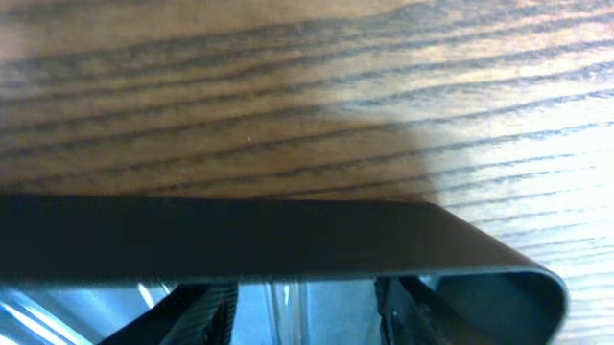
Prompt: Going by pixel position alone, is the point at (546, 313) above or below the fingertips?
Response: below

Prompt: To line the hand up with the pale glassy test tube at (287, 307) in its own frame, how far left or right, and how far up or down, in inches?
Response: 0.3 in to the left, then 1.2 in down

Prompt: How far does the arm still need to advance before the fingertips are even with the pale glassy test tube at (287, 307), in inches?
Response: 0.4 in

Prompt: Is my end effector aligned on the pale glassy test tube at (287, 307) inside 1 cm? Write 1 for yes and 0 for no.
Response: 0

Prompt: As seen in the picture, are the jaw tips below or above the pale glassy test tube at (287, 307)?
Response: above

